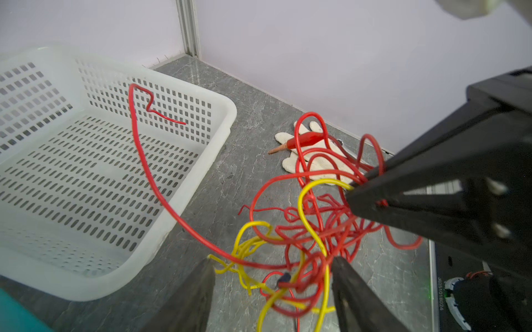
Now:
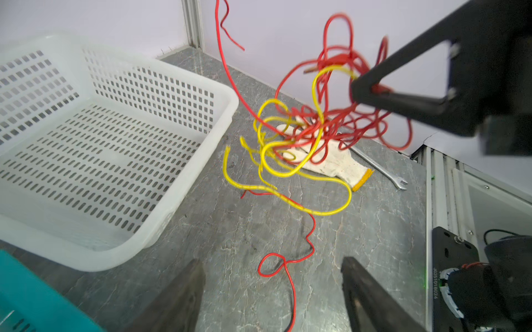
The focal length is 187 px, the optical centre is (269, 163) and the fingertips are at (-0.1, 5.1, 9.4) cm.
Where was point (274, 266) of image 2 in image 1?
[276, 281]
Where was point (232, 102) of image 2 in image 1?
[231, 112]
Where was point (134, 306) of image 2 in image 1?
[130, 330]
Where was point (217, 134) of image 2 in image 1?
[217, 144]
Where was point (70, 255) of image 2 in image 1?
[63, 283]
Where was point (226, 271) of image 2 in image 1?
[226, 288]
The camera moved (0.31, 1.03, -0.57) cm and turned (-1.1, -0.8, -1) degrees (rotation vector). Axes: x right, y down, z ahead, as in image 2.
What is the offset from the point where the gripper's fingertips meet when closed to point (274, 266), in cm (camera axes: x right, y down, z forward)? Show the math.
In image 1: (276, 281)
Lens distortion: small
Without the rotation = (276, 281) rotated by (1.1, 0.8, 1) degrees = (277, 276)
Parallax in y = 276 − 266 = 10 px
Pixels from centre = 276 − 163 = 113 px
Depth = (focal length × move down − pixels from centre × move ahead) / parallax = (187 × 1.03 − 113 × (-0.57)) / 10 = (192.61 − (-64.41)) / 10 = 257.02 / 10 = 25.7 cm
Right of the camera ≈ 0.6 cm
Down from the camera ≈ 13.2 cm
Offset = (right, down, depth) − fingertips = (0.6, 13.2, 25.7) − (-0.1, 5.1, 9.4) = (0.7, 8.1, 16.3) cm
Between the fingers? no
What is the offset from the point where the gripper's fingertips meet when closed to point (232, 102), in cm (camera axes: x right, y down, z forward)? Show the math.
In image 1: (231, 112)
Lens distortion: small
Without the rotation = (231, 112) rotated by (1.1, 0.8, 1) degrees = (234, 108)
Parallax in y = 108 − 102 = 6 px, too small to triangulate
Estimated depth ≈ 28.2 cm
Right of the camera ≈ -5.5 cm
Down from the camera ≈ -8.6 cm
Offset = (right, down, depth) − fingertips = (-5.5, -8.6, 28.2) − (-0.1, 5.1, 9.4) = (-5.4, -13.7, 18.8) cm
Between the fingers? no
